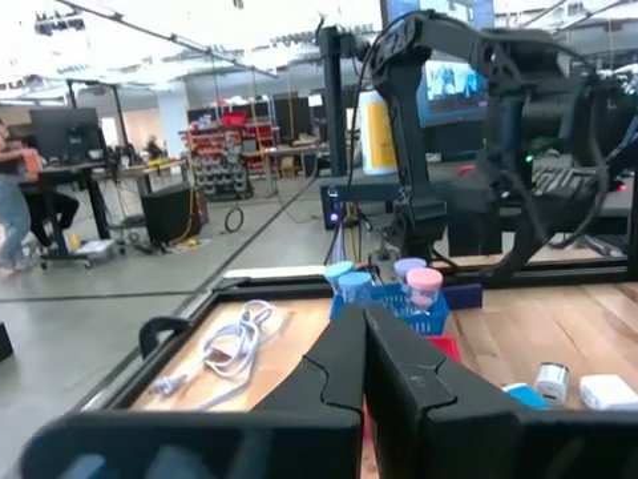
Which is at a greater distance from the camera, the point at (222, 204) or the point at (73, 257)? -> point at (222, 204)
Quick one: depth of the point at (362, 371)? (Unit: centimeters) Leave out the unit. -> 7
Estimate how far the point at (73, 257) lies from the point at (432, 101) in the physical scene. (Unit: centimeters) Leave out the unit. -> 383
For this image, is the camera closer to the point at (289, 186) or not, when compared with the point at (432, 101)? Answer yes or no. -> No
Tell me which of the point at (188, 68) and the point at (423, 198) is more distant from the lens. -> point at (188, 68)
